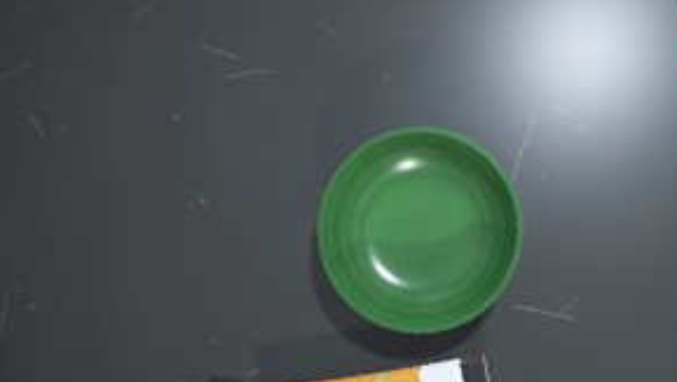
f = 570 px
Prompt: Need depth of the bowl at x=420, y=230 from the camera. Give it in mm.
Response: About 293 mm.

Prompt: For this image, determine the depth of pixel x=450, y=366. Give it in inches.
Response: About 10.6 in.

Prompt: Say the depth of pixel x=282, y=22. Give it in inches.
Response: About 13.1 in.

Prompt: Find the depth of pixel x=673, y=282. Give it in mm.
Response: About 262 mm.

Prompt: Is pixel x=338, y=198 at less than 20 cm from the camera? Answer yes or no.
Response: No.

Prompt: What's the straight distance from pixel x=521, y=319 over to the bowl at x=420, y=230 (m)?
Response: About 0.071 m.

